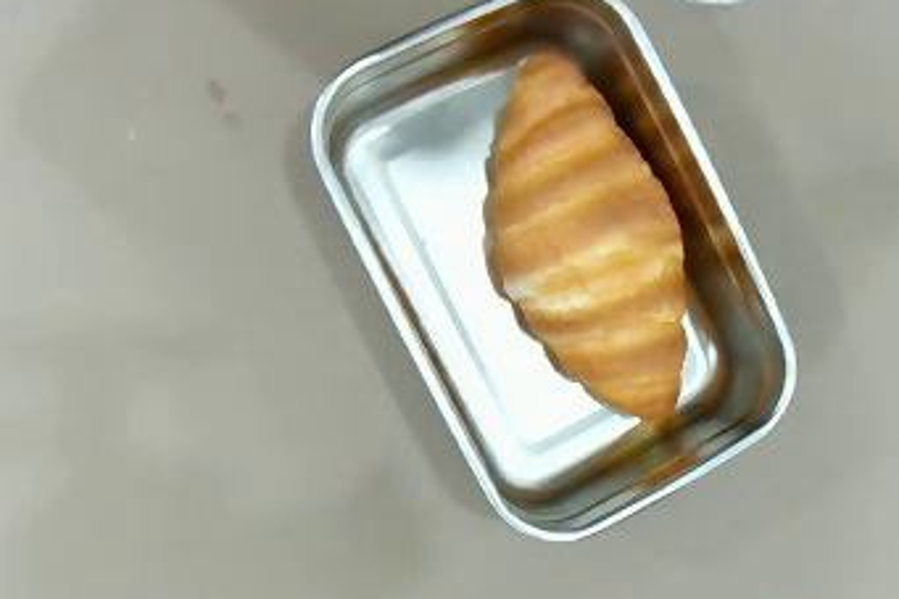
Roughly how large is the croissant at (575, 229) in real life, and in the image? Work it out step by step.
True span ≈ 12.3 cm
Opposite edges: (501, 118), (680, 386)
Span in the image = sqrt((680 - 501)^2 + (386 - 118)^2) = 322 px
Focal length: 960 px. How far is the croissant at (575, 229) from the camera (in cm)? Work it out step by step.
Depth = focal length * true span / span in the image = 960 * 12.3 / 322 = 36.7 cm
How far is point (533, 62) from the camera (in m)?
0.35
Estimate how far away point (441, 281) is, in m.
0.37
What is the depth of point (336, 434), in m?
0.37
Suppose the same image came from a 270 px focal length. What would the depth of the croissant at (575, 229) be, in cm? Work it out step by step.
Depth = focal length * true span / span in the image = 270 * 12.3 / 322 = 10.3 cm
